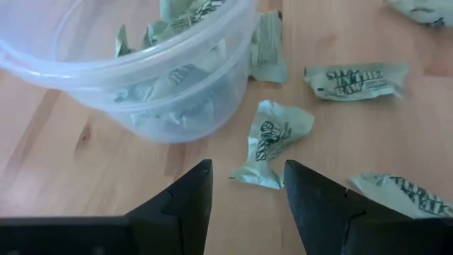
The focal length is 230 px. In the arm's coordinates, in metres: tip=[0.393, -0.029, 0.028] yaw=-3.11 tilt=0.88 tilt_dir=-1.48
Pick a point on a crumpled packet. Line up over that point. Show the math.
Crumpled packet: pixel (272, 138)
Spot straight below the gripper: (249, 180)
Offset right in the picture ≈ 0.015 m
Offset up in the picture ≈ 0.022 m
Picture right, in the arm's axes = (cos(yaw), sin(yaw)) = (cos(-3.11), sin(-3.11)) = (-1.000, -0.032)
Picture up, in the arm's axes = (-sin(yaw), cos(yaw)) = (0.032, -1.000)
Move = offset right · picture right + offset up · picture up = 0.015 · (-1.000, -0.032) + 0.022 · (0.032, -1.000) = (-0.014, -0.022) m
Target = tip + move = (0.393, -0.029) + (-0.014, -0.022) = (0.379, -0.051) m
Length of the move = √((-0.014)² + (-0.022)²) = 0.026 m
Lined up before the move (within 0.02 m)? 0.026 ≥ 0.02, so no
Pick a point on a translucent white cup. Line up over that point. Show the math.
Translucent white cup: pixel (142, 71)
Spot straight below the gripper: (249, 180)
Offset right in the picture ≈ -0.028 m
Offset up in the picture ≈ 0.005 m
Picture right, in the arm's axes = (cos(yaw), sin(yaw)) = (cos(-3.11), sin(-3.11)) = (-1.000, -0.032)
Picture up, in the arm's axes = (-sin(yaw), cos(yaw)) = (0.032, -1.000)
Move = offset right · picture right + offset up · picture up = -0.028 · (-1.000, -0.032) + 0.005 · (0.032, -1.000) = (0.028, -0.004) m
Target = tip + move = (0.393, -0.029) + (0.028, -0.004) = (0.421, -0.033) m
Length of the move = √(0.028² + (-0.004)²) = 0.028 m
Lined up before the move (within 0.02 m)? 0.028 ≥ 0.02, so no
